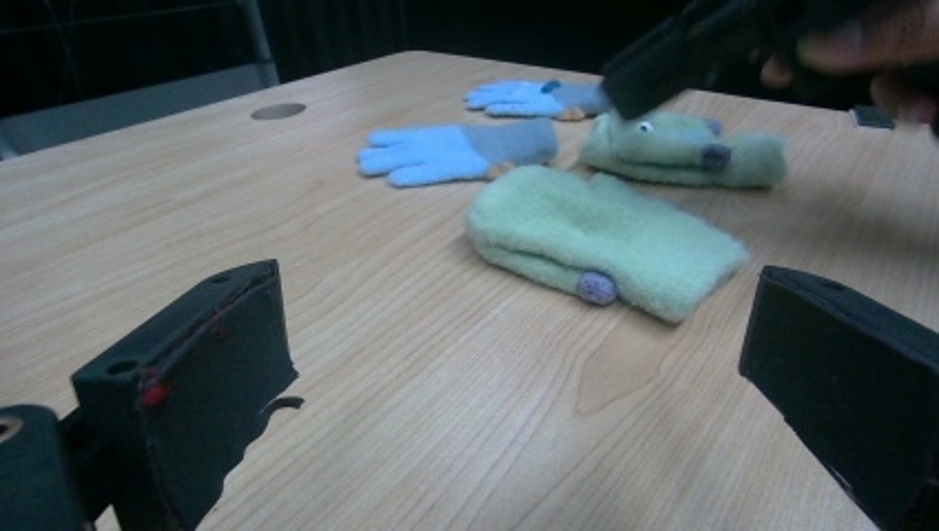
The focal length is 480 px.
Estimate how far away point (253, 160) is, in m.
0.351
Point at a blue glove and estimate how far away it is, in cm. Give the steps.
Location: (441, 153)
Edge pixels: (358, 162), (557, 142)
Size in pixels = √((557 − 358)² + (162 − 142)²) = 200 px
Physical size ≈ 12.9 cm
Depth = focal length × physical size / size in pixels = 480 × 12.9 / 200 = 31.0 cm
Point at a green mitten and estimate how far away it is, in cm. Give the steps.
Location: (599, 240)
Edge pixels: (479, 193), (718, 283)
Size in pixels = √((718 − 479)² + (283 − 193)²) = 255 px
Physical size ≈ 10.7 cm
Depth = focal length × physical size / size in pixels = 480 × 10.7 / 255 = 20.1 cm
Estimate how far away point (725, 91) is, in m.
0.458
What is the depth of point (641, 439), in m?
0.147
